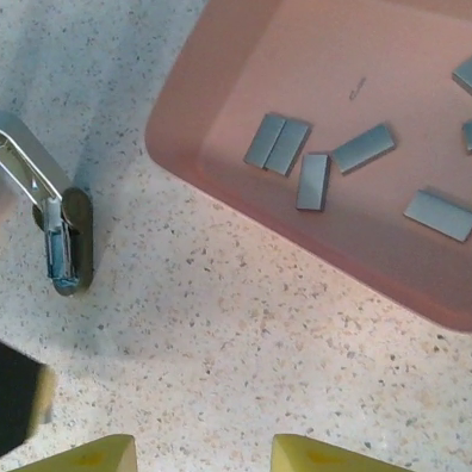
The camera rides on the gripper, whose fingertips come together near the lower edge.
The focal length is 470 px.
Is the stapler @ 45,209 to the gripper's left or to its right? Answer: Left
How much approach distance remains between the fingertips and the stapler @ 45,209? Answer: 20.8 centimetres
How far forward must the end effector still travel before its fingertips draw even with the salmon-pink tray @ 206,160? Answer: 19.5 centimetres
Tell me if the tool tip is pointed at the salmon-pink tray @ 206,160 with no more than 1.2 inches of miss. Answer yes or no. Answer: Yes
